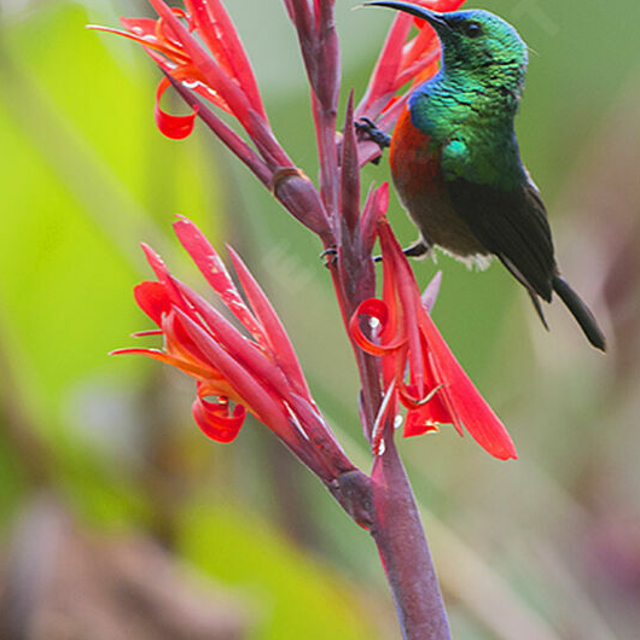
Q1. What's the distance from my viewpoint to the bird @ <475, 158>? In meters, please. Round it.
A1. 0.43 m.

